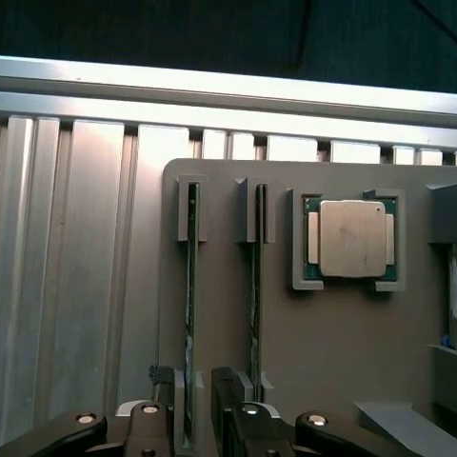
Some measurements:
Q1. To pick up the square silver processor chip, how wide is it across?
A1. 3.8 cm

